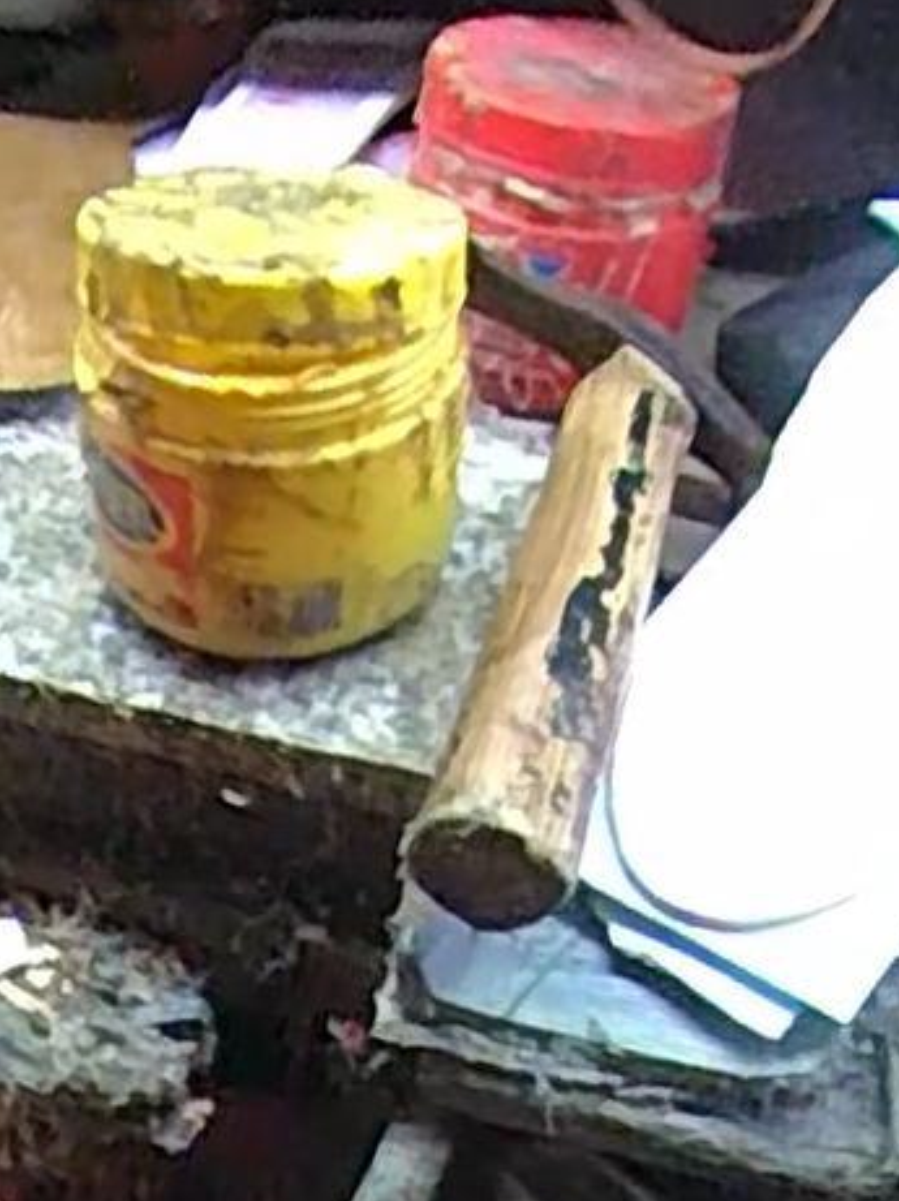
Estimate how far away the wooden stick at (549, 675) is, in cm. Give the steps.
Edges: (667, 377), (462, 919)
Physical size ≈ 14.5 cm
Apparent size = √((667 - 462)² + (919 - 377)²) = 579 px
Focal length ≈ 1790 px
Depth = focal length · physical size / apparent size = 1790 · 14.5 / 579 = 44.8 cm
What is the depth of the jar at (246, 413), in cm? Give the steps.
Edges: (271, 169), (271, 661)
Physical size ≈ 12.5 cm
Apparent size = 661 - 169 = 492 px
Depth = focal length · physical size / apparent size = 1790 · 12.5 / 492 = 45.5 cm
